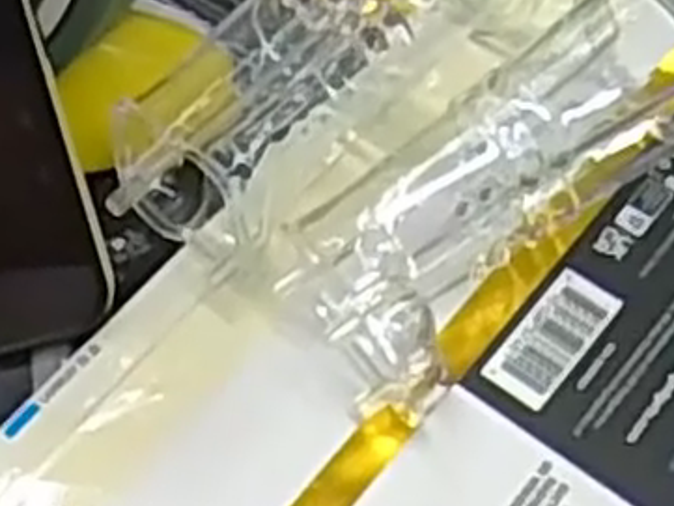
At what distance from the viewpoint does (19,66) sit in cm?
34.2

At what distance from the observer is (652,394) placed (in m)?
0.384

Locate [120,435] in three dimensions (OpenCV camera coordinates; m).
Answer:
(-0.060, 0.051, 0.383)

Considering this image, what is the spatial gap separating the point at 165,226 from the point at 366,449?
9.2 cm

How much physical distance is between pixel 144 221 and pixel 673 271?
15.5cm

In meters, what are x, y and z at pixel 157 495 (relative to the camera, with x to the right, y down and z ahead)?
(-0.048, 0.065, 0.374)

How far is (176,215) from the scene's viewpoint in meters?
0.413

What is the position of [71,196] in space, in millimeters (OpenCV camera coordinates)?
(-71, -15, 368)

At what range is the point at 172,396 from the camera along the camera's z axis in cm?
38.8

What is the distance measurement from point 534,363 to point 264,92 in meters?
0.109

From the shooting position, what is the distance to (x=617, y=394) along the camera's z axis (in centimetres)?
38.4

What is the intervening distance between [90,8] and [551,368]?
0.527 ft

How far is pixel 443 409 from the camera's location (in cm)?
38.2

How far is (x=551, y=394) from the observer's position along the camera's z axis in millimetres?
384

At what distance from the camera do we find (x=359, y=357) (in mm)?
390

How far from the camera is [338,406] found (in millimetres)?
383

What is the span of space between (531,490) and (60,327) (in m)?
0.138
